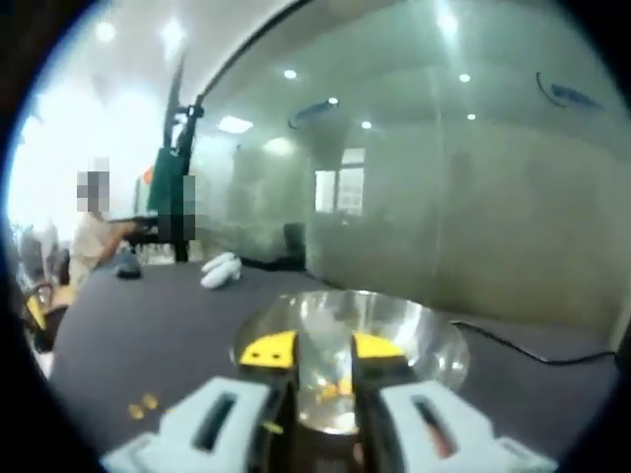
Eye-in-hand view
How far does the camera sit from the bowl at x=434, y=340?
0.161 meters
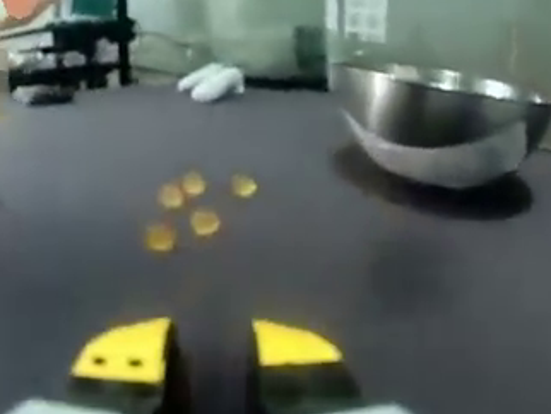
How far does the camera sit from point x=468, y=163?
0.223 meters
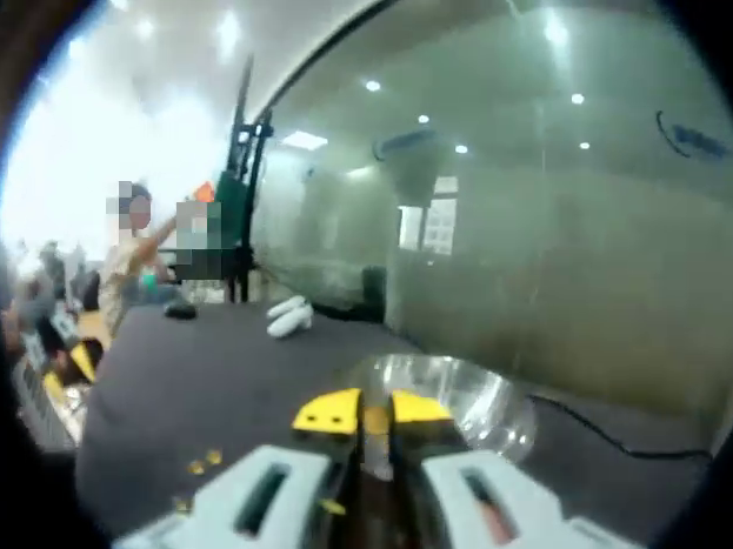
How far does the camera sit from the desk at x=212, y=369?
0.336 meters
